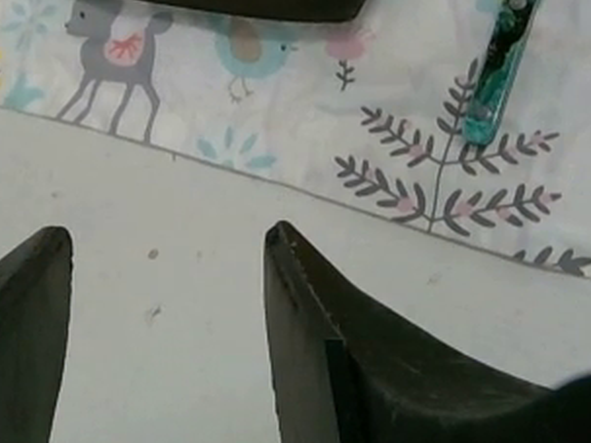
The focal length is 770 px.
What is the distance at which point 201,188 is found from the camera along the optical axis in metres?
0.353

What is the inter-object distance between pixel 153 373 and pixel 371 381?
286 millimetres

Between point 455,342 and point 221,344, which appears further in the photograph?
point 221,344

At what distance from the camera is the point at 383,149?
0.322m

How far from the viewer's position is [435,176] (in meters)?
0.311

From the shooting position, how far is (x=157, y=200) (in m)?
0.362

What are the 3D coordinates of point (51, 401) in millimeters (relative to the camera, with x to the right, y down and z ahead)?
(-41, 31, 130)

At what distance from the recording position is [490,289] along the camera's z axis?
300 millimetres

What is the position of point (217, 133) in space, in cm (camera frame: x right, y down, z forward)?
(-3.6, -4.0, 35.2)

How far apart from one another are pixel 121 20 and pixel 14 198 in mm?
110

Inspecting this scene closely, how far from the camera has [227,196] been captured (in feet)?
1.140

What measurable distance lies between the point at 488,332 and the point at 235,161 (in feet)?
0.417

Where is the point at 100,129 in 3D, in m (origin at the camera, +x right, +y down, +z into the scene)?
(-0.098, -0.046, 0.379)

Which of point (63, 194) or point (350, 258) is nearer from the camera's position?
point (350, 258)

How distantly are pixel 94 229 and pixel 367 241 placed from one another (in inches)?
5.43

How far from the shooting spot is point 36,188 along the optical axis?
393 millimetres

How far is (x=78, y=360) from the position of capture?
0.367 m

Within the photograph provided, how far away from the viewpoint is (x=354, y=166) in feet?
1.066

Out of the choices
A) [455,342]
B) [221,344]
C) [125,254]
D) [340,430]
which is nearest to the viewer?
[340,430]

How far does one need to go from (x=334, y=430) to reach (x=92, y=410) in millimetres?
300

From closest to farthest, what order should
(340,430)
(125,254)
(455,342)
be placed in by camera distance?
(340,430), (455,342), (125,254)

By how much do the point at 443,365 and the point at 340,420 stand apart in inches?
0.49

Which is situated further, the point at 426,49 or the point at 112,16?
the point at 112,16
